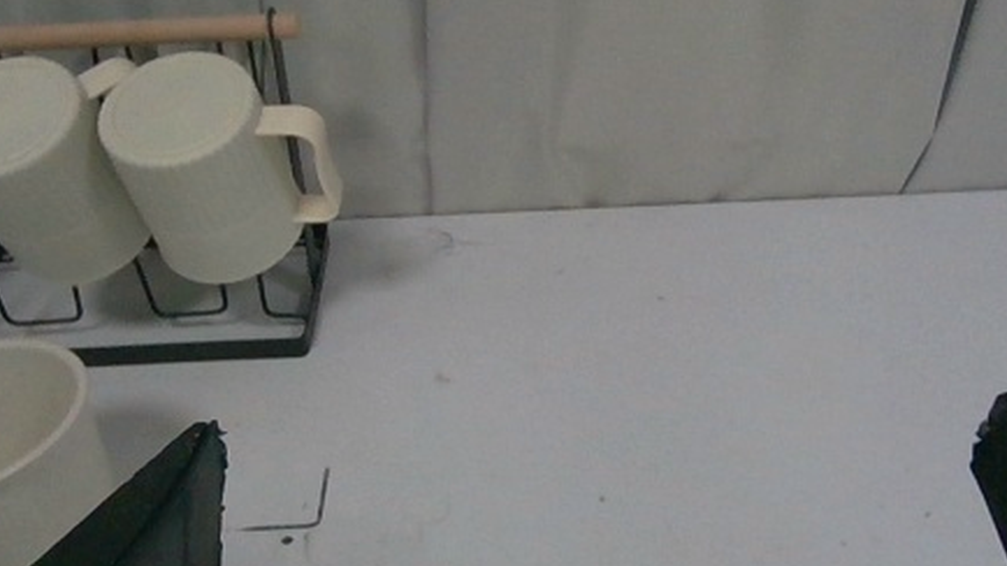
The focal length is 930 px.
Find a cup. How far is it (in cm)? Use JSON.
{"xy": [191, 138], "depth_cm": 42.8}
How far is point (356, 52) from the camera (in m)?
0.575
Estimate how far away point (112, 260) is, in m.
0.486
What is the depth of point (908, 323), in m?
0.542
